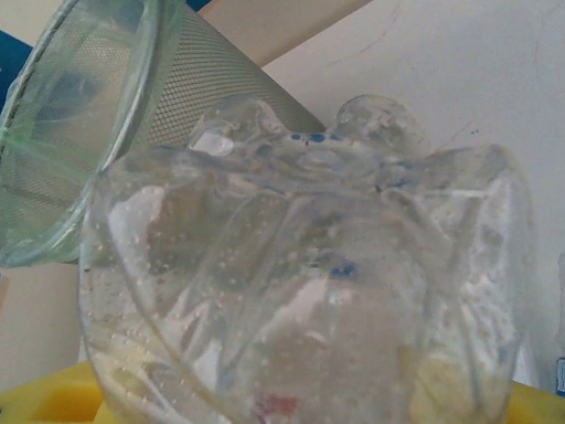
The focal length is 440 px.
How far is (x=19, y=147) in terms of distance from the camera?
422mm

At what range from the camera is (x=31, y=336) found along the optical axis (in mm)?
751

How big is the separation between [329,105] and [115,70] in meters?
0.249

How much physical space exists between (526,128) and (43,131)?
0.463 meters

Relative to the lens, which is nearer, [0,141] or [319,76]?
[0,141]

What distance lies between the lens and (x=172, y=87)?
27.4cm

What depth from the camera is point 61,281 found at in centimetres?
81.9

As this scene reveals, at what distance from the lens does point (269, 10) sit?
1.815ft

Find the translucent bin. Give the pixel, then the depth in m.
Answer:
(60, 131), 0.449 m

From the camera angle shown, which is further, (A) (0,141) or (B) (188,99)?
(A) (0,141)

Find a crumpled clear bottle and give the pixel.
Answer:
(301, 309)

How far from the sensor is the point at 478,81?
1.371 ft

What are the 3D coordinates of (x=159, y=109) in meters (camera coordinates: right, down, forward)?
(-0.076, -0.063, 0.266)

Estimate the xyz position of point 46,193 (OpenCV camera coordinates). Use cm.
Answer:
(-23.3, -1.8, 42.4)

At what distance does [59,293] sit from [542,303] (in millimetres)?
787

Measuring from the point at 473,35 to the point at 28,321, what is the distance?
805 mm

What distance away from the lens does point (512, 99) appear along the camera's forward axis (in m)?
0.392

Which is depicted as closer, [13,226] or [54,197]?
[13,226]

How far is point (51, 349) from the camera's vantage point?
2.530 ft
